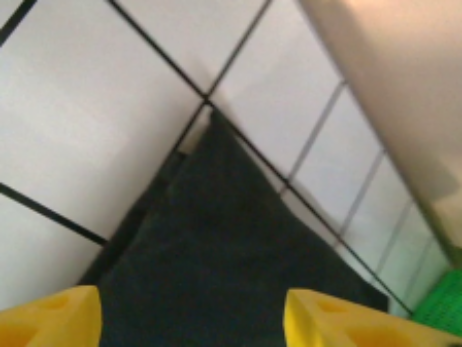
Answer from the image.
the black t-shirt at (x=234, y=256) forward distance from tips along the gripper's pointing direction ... 0.11 m
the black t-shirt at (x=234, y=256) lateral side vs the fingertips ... right
